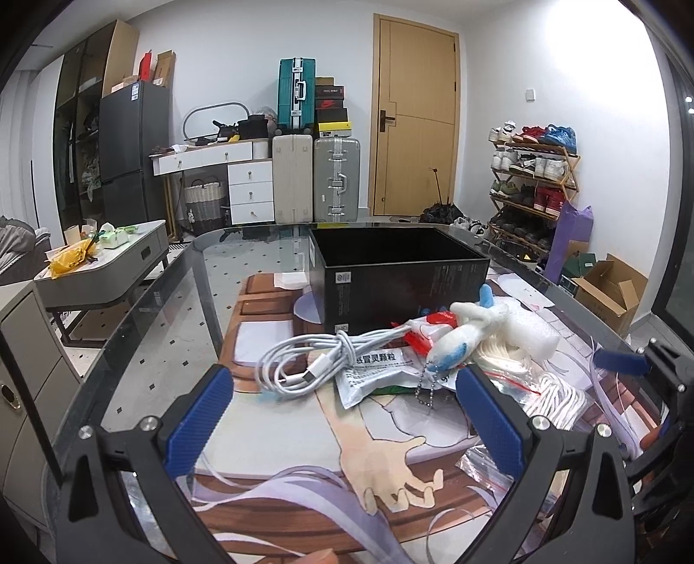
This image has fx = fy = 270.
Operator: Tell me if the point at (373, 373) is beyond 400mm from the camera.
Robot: No
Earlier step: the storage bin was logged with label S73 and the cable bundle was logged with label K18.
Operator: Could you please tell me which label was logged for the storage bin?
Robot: It was S73.
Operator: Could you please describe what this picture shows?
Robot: A gripper with blue pads reaches over a glass-topped table holding a black box, coiled white cables, a white packet and other small items, with suitcases, a wooden door and a shoe rack in the background.
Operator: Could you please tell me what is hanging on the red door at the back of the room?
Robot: The door is light brown wood, not red, and nothing is plainly hanging on it.
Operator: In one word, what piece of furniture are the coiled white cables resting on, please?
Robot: Table
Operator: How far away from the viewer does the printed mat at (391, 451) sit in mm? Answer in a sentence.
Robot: The range from the camera to the printed mat at (391, 451) is 147mm.
